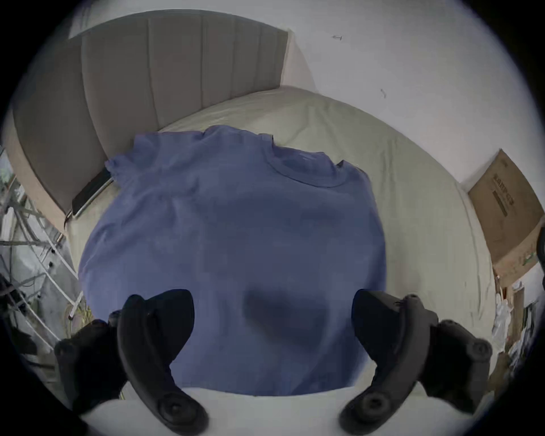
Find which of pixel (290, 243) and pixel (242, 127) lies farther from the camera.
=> pixel (242, 127)
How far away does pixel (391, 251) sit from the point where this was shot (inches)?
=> 7.7 inches
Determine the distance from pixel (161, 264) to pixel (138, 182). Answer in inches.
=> 6.0 inches
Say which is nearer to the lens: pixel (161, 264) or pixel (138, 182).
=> pixel (161, 264)
